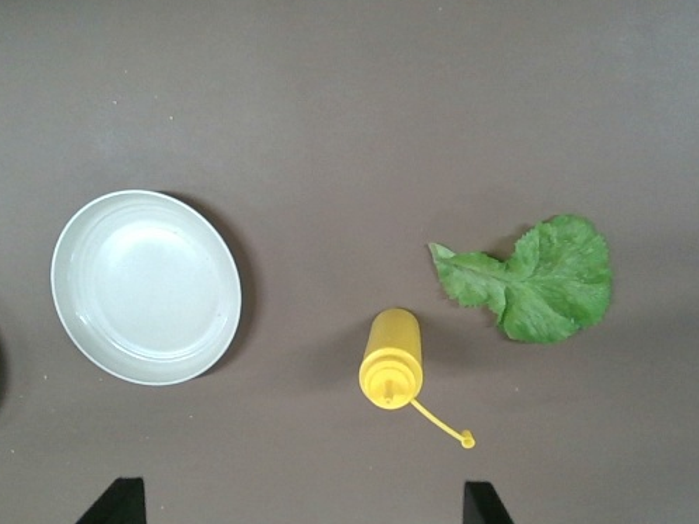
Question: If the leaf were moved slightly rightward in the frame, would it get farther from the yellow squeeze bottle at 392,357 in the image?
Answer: yes

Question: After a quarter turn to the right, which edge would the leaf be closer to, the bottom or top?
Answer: bottom

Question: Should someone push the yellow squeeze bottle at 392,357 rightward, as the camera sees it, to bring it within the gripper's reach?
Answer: no

